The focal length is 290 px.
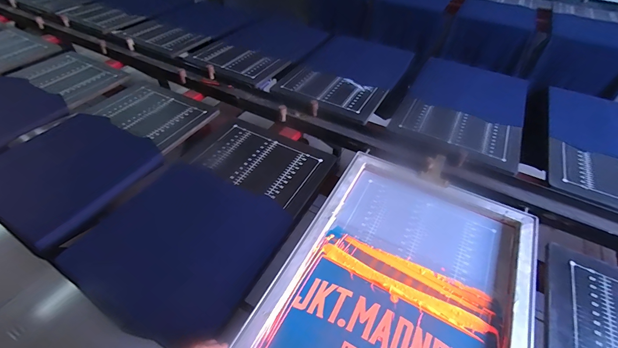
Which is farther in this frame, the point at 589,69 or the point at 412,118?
the point at 589,69

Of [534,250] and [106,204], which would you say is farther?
[106,204]

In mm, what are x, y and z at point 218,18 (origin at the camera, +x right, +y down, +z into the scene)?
(-501, -862, 1615)

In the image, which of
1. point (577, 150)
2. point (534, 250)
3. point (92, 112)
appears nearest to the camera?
point (534, 250)

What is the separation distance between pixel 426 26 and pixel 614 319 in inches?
66.70

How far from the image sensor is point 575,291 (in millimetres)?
596

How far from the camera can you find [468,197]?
0.729m

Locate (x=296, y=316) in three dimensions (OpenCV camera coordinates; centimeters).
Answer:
(-2.5, 27.6, 57.3)

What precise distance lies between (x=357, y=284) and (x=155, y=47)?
1.246 meters

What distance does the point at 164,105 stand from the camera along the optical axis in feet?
3.315

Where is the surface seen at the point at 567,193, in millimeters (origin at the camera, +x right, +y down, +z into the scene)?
(690, 51, 765)

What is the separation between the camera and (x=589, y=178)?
79.7 cm

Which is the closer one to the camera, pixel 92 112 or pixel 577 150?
pixel 577 150

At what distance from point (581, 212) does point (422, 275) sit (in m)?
0.457

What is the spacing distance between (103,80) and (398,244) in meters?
1.201

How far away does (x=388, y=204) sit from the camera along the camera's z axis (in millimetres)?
747

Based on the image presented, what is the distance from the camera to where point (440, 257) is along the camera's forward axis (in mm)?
648

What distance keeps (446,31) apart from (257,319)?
1.847m

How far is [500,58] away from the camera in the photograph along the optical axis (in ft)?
5.097

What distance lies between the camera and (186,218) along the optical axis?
2.429ft

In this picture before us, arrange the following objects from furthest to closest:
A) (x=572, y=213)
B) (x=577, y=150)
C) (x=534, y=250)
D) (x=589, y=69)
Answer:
(x=589, y=69), (x=577, y=150), (x=572, y=213), (x=534, y=250)

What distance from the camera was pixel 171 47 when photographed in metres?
1.310

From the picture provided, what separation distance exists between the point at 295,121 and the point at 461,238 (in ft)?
1.978
